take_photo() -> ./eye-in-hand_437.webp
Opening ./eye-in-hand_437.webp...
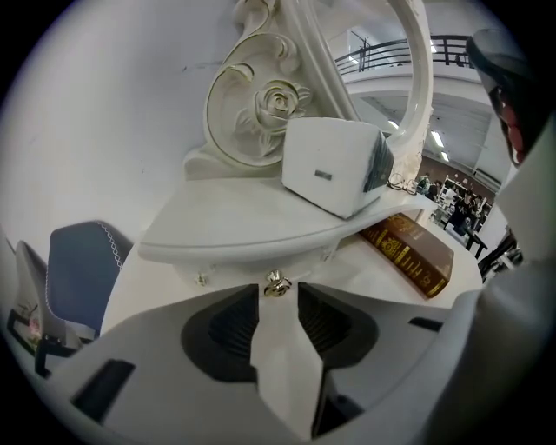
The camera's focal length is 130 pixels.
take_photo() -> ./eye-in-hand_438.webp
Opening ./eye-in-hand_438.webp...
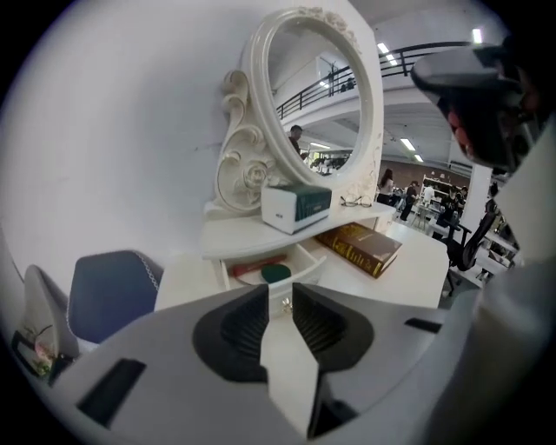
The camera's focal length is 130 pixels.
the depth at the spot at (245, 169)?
26.3 cm
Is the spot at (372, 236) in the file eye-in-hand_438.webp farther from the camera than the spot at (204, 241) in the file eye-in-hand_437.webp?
Yep
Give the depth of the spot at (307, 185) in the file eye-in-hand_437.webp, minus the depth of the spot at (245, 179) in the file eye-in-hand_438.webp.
-14.8 cm
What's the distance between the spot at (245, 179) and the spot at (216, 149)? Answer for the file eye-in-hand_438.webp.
9.5 cm
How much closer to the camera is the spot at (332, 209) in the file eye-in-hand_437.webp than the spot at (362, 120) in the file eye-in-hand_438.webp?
30.3 cm
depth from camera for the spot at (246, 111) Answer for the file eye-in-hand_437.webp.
12.3 cm
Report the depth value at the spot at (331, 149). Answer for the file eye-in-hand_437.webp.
8.9 cm
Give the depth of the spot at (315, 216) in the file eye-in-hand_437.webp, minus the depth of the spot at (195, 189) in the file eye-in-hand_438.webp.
-15.9 cm
